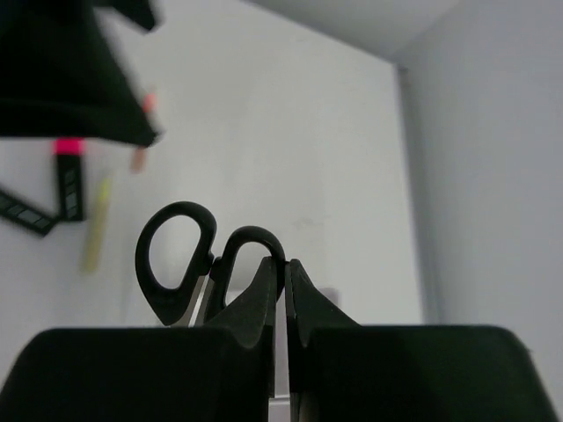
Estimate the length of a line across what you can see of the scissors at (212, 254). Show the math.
Physical span: about 6.2 cm
Edges: (138, 280), (273, 234)
Span in the image = sqrt((273 - 138)^2 + (280 - 234)^2) = 143 px
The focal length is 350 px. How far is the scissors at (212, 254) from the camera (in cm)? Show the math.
Depth = focal length * physical span / span in the image = 350 * 6.2 / 143 = 15.2 cm
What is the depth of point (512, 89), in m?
0.551
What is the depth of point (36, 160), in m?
0.355
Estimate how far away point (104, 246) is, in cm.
36.7
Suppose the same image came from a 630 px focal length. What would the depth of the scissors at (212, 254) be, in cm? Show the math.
Depth = focal length * physical span / span in the image = 630 * 6.2 / 143 = 27.3 cm
